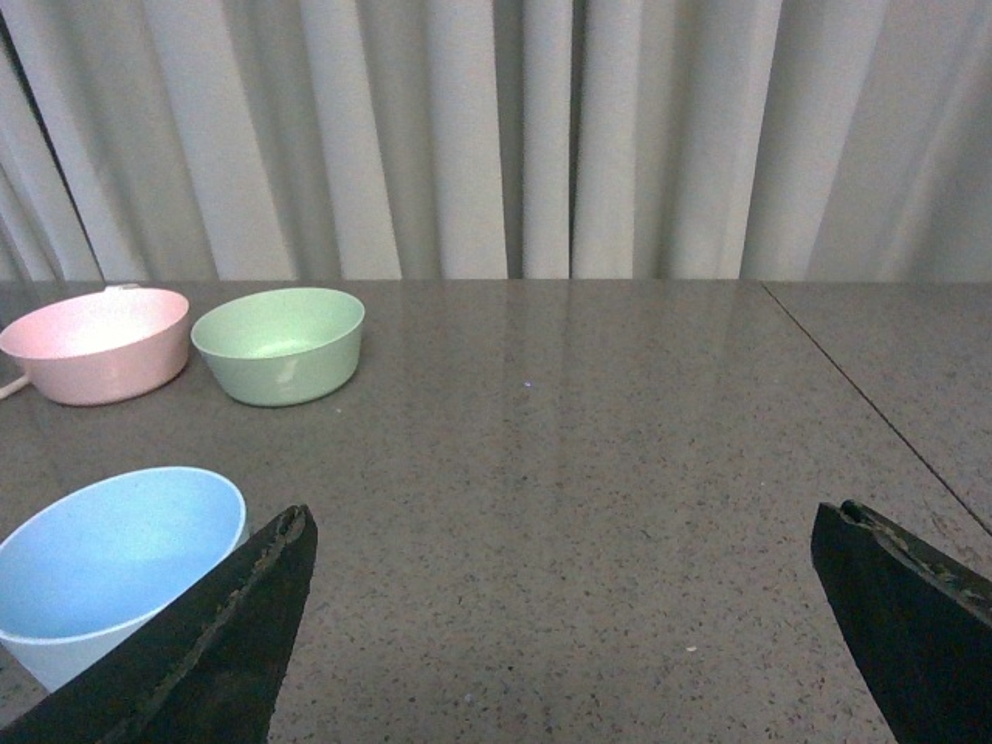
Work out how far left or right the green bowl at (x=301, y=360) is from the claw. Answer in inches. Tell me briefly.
5.4 in to the left, approximately.
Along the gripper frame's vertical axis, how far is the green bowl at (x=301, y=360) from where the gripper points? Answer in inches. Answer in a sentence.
Move 4.7 in down.
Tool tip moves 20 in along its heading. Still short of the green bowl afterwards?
no
